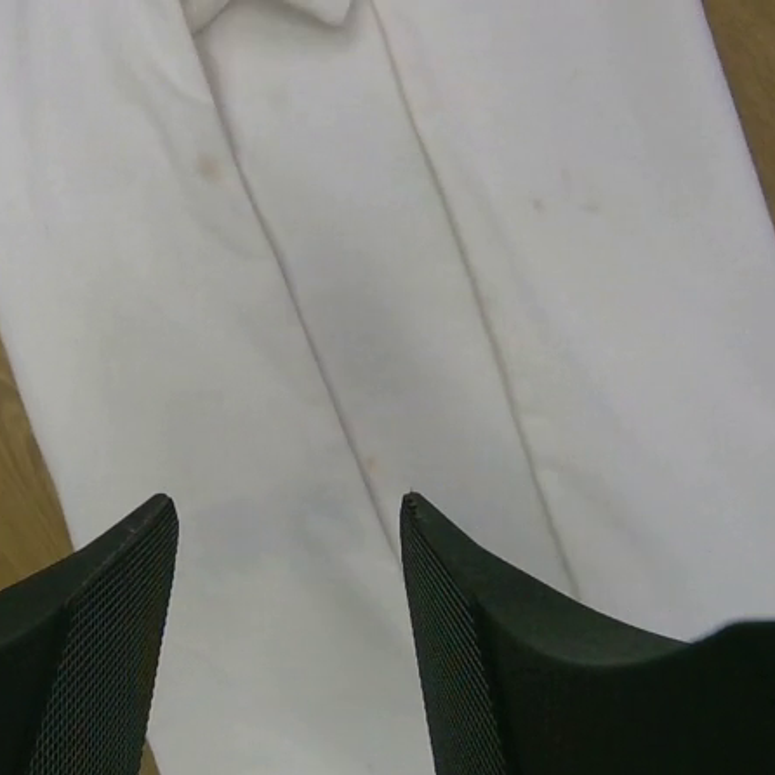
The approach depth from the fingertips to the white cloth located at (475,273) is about 11.0 centimetres.
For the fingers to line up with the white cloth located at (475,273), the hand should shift 6.3 centimetres right.
